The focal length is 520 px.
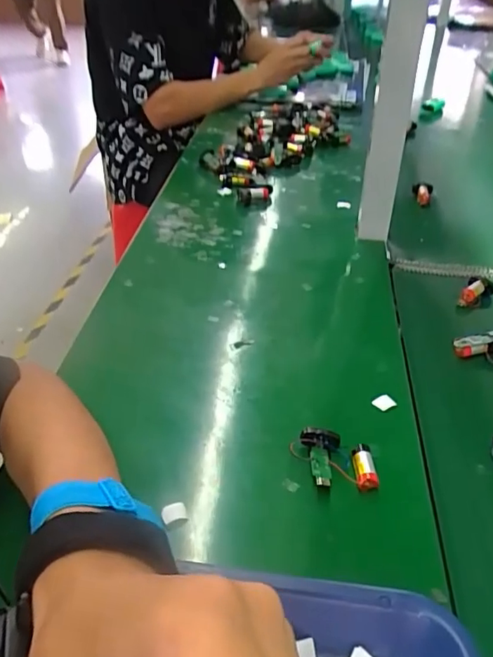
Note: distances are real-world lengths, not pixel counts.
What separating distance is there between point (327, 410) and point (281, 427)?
0.176 feet

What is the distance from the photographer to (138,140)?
48.24 inches

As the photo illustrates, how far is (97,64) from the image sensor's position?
112.8 cm

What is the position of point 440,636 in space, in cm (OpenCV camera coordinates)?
(11.3, 18.0, 30.4)

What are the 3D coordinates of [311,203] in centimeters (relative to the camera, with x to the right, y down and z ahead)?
(10.2, -19.5, 81.6)

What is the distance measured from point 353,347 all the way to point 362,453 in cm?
17.3

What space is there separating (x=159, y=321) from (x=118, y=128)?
84.9cm

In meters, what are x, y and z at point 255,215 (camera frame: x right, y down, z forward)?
(0.014, -0.171, 0.787)

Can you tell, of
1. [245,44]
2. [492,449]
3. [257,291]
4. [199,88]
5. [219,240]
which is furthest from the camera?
[245,44]

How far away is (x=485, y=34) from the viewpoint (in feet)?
7.65

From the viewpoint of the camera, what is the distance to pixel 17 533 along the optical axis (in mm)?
337

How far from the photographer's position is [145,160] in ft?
4.12

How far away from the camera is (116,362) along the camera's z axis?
50.4cm

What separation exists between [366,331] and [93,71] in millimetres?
944

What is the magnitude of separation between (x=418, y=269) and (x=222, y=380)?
33.9 cm

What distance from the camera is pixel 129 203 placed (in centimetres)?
134.5

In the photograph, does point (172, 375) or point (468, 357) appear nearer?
point (172, 375)

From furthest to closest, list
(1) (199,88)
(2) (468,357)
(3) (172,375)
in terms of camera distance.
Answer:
(1) (199,88) > (2) (468,357) > (3) (172,375)

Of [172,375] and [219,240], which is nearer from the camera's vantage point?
[172,375]

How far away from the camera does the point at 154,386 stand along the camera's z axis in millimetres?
487

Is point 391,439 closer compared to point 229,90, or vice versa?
point 391,439

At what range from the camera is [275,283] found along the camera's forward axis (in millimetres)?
646

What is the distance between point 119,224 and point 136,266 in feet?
2.75
